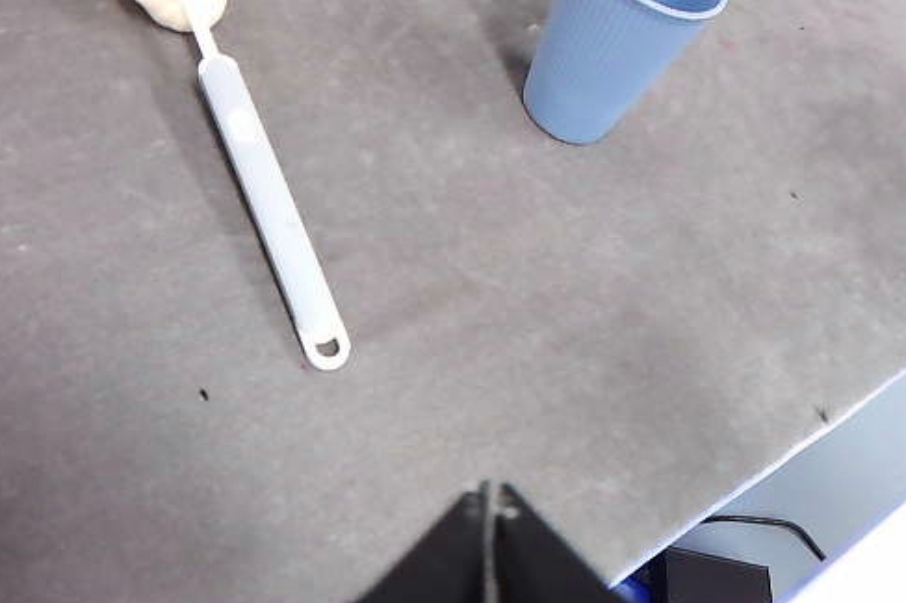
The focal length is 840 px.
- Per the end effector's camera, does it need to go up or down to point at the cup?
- That's a move up.
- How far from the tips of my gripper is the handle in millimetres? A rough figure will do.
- Roughly 288mm.
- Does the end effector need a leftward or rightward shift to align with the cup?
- Right, as far as I can tell.
